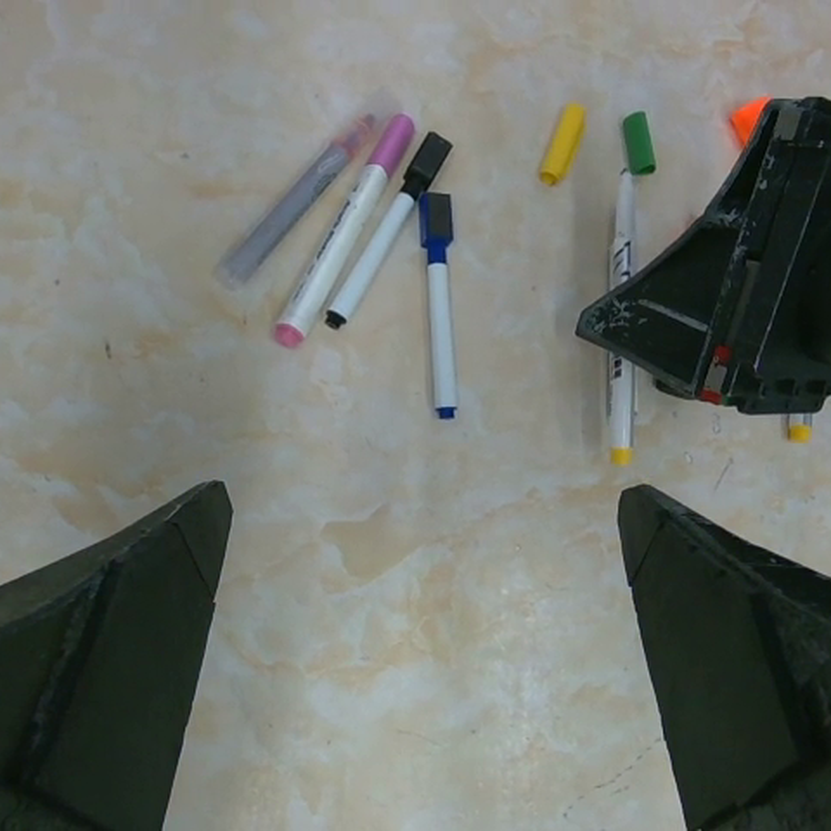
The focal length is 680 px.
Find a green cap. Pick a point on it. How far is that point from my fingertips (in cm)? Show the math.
Where the fingertips would meet: pixel (427, 503), depth ≈ 14.9 cm
Green cap: pixel (634, 128), depth ≈ 34.9 cm
Forward = object depth - fingertip depth = 34.9 - 14.9 = 20.0 cm
Right of the fingertips ≈ 10.9 cm
Down from the fingertips ≈ -16.8 cm
Distance = √(forward² + right² + down²) = √(20.0² + 10.9² + (-16.8)²) = 28.3 cm
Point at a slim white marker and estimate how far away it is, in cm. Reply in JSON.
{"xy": [296, 321], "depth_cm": 28.5}
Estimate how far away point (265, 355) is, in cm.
29.1
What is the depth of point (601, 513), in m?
0.323
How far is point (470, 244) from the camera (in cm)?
32.3
